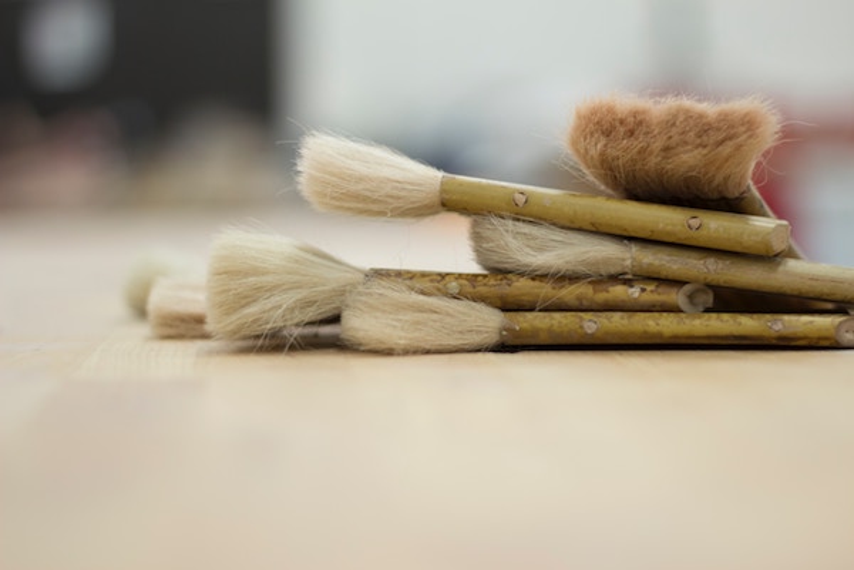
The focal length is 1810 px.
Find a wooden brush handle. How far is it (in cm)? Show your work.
Location: (618, 217)
Edge pixels: (441, 191), (786, 240)
Size in the image = √((786 - 441)² + (240 - 191)²) = 348 px
Physical size ≈ 12.5 cm
Distance = focal length · physical size / size in the image = 1810 · 12.5 / 348 = 65.0 cm
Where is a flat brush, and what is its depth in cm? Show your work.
Location: (323, 285)
Edge pixels: (208, 281), (708, 294)
Size in the image = √((708 - 208)² + (294 - 281)²) = 500 px
Physical size ≈ 18.2 cm
Distance = focal length · physical size / size in the image = 1810 · 18.2 / 500 = 65.9 cm
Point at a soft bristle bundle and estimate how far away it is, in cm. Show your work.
Location: (672, 146)
Edge pixels: (568, 144), (770, 146)
Size in the image = √((770 - 568)² + (146 - 144)²) = 202 px
Physical size ≈ 7.1 cm
Distance = focal length · physical size / size in the image = 1810 · 7.1 / 202 = 63.6 cm
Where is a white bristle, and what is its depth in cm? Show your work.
Location: (416, 321)
Edge pixels: (342, 314), (501, 329)
Size in the image = √((501 - 342)² + (329 - 314)²) = 160 px
Physical size ≈ 5.8 cm
Distance = focal length · physical size / size in the image = 1810 · 5.8 / 160 = 65.6 cm
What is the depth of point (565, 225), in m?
0.656
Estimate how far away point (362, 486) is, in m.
0.469
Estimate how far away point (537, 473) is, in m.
0.479
